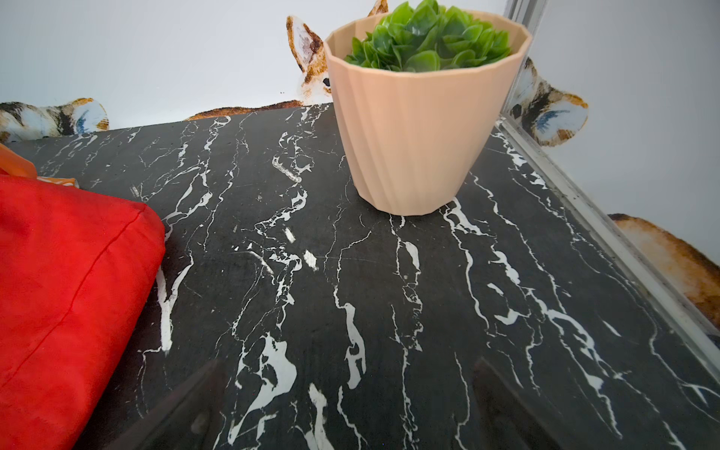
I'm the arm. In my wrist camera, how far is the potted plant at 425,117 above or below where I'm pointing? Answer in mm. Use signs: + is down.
-76

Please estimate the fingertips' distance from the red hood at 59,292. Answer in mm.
189

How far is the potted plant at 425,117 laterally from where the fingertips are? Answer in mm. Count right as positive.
44

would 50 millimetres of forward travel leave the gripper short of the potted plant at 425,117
Yes

